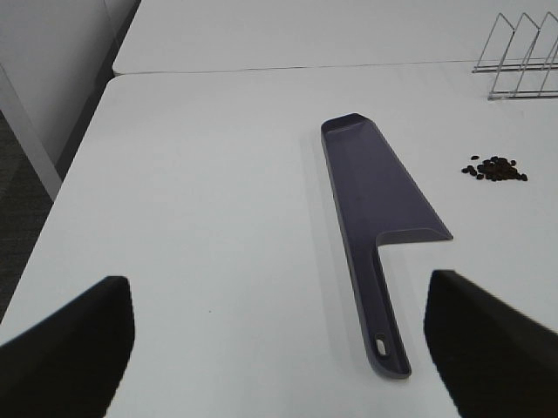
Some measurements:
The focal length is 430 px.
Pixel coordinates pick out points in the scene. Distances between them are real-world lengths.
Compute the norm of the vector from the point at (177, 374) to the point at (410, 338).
~20.8 centimetres
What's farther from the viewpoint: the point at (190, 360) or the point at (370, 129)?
Farther: the point at (370, 129)
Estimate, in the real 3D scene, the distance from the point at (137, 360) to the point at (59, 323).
About 32.7 centimetres, straight-line.
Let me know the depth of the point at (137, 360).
38.2 centimetres, roughly.
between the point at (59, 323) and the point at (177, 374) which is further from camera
The point at (177, 374) is further.
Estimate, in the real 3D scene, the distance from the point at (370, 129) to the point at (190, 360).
roughly 36.4 centimetres
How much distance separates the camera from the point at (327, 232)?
47.1 centimetres, roughly.
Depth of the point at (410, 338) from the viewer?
Approximately 39.0 centimetres.
